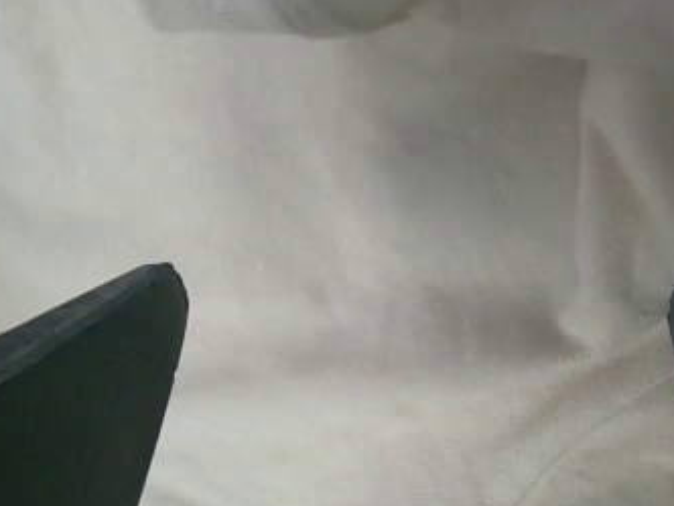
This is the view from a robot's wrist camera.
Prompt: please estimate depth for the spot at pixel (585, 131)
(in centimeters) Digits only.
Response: 13.9

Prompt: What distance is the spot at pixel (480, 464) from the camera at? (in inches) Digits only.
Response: 7.4

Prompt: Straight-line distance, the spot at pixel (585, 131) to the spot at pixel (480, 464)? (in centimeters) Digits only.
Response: 8.2

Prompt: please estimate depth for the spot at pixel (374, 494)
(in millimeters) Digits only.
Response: 211

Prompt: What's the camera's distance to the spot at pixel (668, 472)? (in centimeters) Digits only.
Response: 15.9

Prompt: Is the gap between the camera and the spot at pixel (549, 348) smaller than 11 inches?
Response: yes

